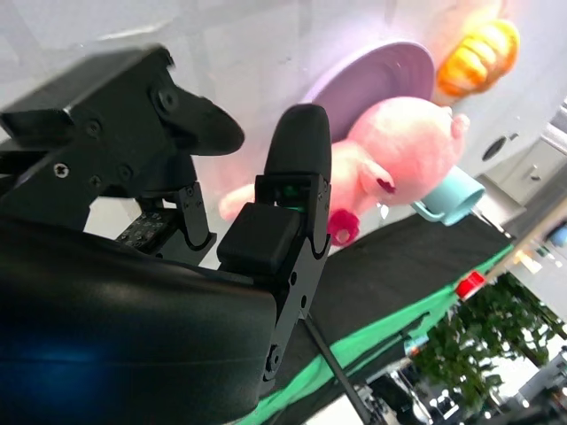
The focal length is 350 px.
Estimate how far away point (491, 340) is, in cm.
303.5
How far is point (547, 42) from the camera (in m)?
0.52
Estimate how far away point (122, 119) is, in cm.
8.0
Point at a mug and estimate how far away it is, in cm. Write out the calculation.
Pixel: (454, 198)
Opposite edges: (427, 220), (472, 179)
Size in pixels = sqrt((472 - 427)^2 + (220 - 179)^2) = 61 px
True size: about 8.3 cm
Depth = focal length * true size / size in pixels = 350 * 8.3 / 61 = 47.6 cm
